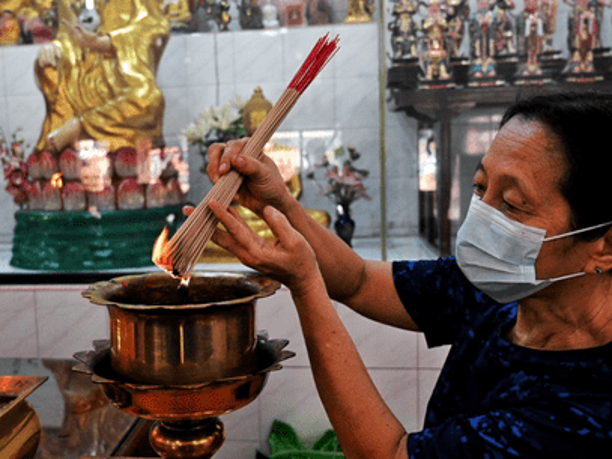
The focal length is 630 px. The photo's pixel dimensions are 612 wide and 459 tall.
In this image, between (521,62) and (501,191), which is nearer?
(501,191)

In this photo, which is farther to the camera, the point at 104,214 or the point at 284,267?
the point at 104,214

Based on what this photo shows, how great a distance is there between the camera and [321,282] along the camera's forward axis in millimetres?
949

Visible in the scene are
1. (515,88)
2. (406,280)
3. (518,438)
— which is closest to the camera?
(518,438)

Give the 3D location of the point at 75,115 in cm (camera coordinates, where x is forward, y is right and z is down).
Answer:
(310, -117, -58)

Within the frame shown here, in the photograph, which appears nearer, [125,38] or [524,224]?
[524,224]

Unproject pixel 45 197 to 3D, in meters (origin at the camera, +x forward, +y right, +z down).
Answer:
(3.05, -1.30, -0.16)

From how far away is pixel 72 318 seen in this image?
271 centimetres

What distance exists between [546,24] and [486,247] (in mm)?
2107

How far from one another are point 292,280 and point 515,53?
229 centimetres

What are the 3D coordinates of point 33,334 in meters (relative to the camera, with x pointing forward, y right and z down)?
(2.71, -1.21, 0.47)

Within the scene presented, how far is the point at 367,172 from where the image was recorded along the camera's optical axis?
9.95ft

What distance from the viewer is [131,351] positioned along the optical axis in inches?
31.1

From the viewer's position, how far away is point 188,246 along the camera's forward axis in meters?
0.82

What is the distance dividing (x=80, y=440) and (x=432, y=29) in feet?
7.75

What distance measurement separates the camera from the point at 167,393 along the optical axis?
2.54ft

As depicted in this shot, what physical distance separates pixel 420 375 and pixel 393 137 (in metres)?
1.04

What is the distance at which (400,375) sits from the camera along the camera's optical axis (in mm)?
2681

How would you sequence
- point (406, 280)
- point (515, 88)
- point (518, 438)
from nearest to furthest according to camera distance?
point (518, 438) < point (406, 280) < point (515, 88)

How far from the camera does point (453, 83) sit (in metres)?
2.85

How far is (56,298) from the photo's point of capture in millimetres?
2716

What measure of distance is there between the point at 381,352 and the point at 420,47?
1.36m

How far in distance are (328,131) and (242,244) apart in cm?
227
